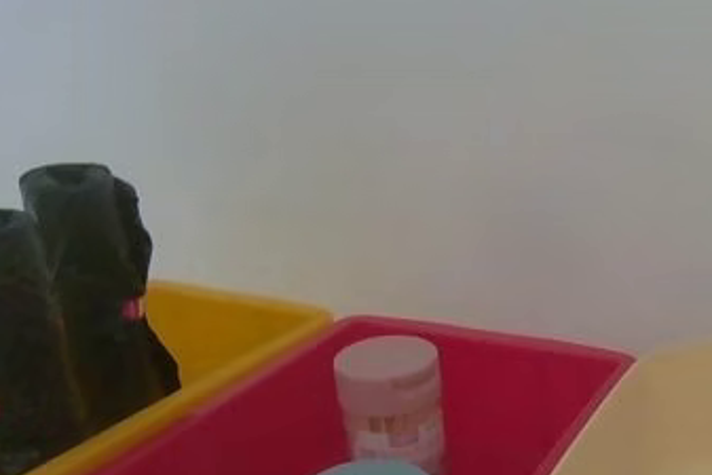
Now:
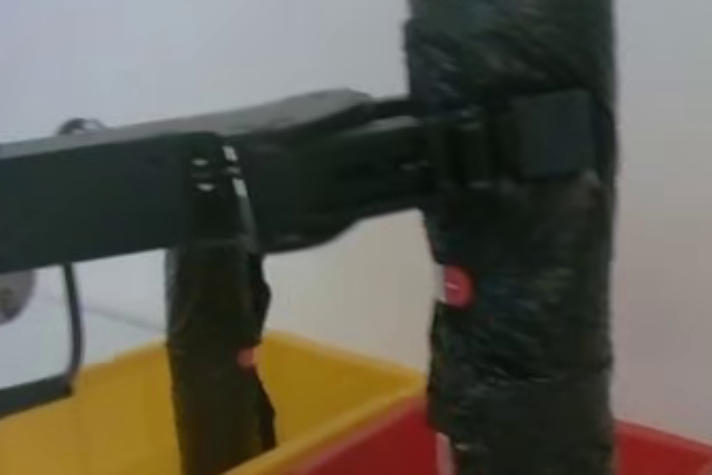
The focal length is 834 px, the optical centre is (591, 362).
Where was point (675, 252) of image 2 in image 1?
[573, 159]
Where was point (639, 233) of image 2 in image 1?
[535, 142]
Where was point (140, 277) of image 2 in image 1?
hidden
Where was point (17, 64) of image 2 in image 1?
out of view
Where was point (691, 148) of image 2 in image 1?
[578, 47]
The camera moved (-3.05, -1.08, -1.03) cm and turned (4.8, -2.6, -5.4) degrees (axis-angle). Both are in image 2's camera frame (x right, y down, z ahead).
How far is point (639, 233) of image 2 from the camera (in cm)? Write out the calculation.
Same point in image 1: (535, 142)
Lens distortion: small
Without the rotation = (535, 142) rotated by (-4.8, 2.6, 5.4) degrees = (591, 213)
Disparity in x = 591 − 639 = -48 px
Pixels from centre = 591 − 591 = 0 px
Depth = (focal length × move right − pixels from centre × move ahead) ÷ disparity = (834 × (-3.05) − 0 × (-1.03)) ÷ (-48) = (-2543.7 − 0) ÷ (-48) = -2543.7 ÷ (-48) = 53.0 cm
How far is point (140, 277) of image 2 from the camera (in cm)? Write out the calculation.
Same point in image 1: hidden, so can't triangulate
Estimated depth ≈ 71.0 cm
